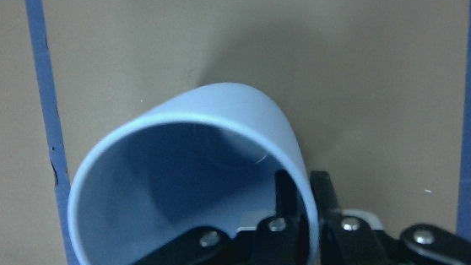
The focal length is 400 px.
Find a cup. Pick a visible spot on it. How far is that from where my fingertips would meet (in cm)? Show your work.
Where the fingertips would meet: at (303, 196), depth ~ 15.9 cm
Cup: at (196, 161), depth ~ 21.8 cm
Forward = object depth - fingertip depth = 21.8 - 15.9 = 5.9 cm
Right of the fingertips ~ -5.5 cm
Down from the fingertips ~ -0.5 cm
Distance = sqrt(forward**2 + right**2 + down**2) = sqrt(5.9**2 + (-5.5)**2 + (-0.5)**2) = 8.1 cm
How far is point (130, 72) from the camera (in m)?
0.221
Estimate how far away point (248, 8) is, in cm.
21.0
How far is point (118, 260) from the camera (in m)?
0.139
